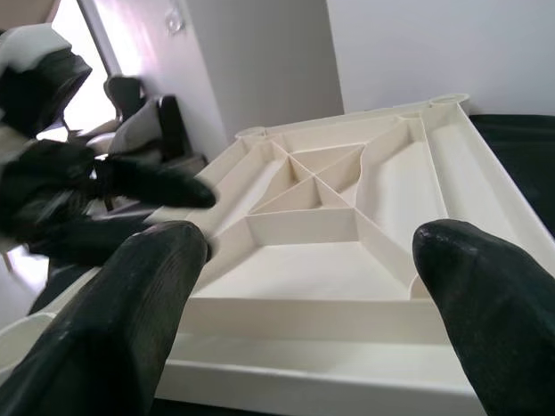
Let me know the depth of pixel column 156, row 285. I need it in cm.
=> 6.9 centimetres
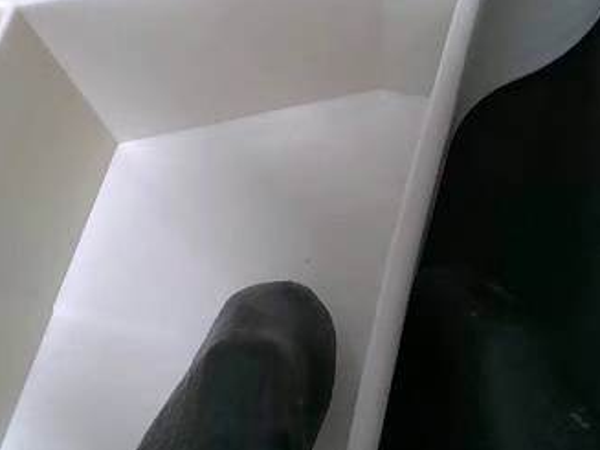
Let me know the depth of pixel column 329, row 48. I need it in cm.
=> 11.8 centimetres
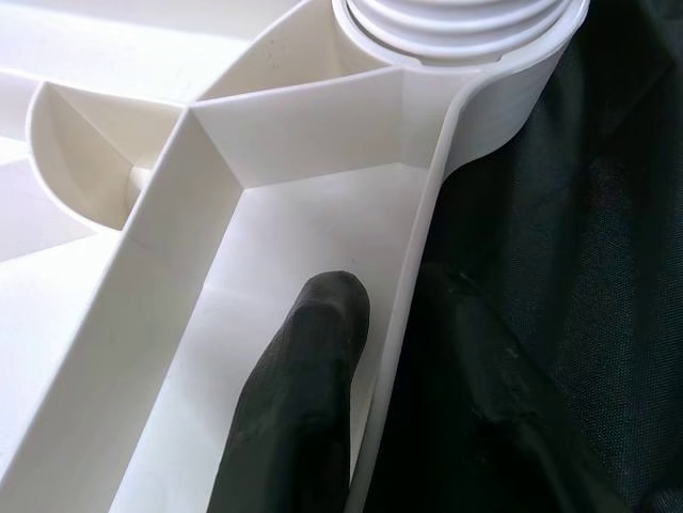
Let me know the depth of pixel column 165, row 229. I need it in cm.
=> 10.9 centimetres
